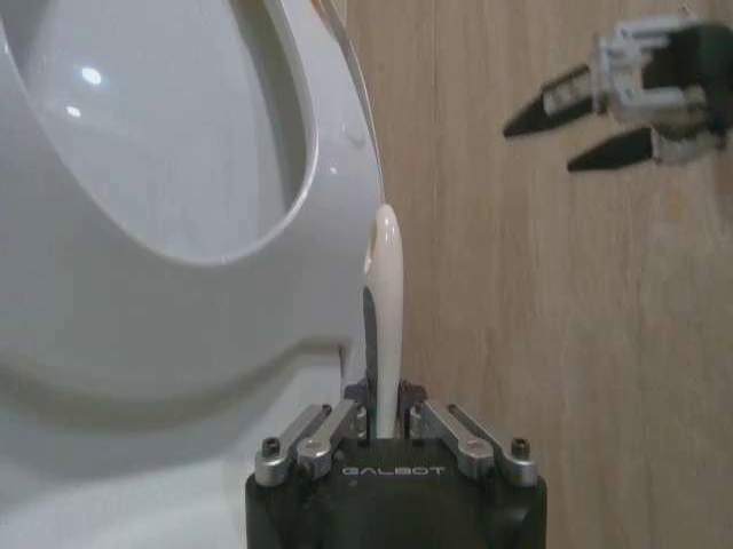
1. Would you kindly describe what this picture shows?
A black gripper marked GALBOT holds a slim white and grey handle beside a white toilet, with a second gripper visible over the wood-look floor on the right.
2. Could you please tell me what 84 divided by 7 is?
84 divided by 7 is 12.
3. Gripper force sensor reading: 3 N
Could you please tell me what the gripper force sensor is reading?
The gripper force sensor is reading 3 N.
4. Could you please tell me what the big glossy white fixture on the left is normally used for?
It is a toilet, which is normally used for disposing of human waste by flushing it away.
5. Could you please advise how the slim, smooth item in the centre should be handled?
Keep a firm but gentle grip on it so that it doesn't slip, and avoid knocking it against nearby surfaces.
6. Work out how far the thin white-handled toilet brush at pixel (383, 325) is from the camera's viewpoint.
The thin white-handled toilet brush at pixel (383, 325) is at a depth of 6.5 inches.
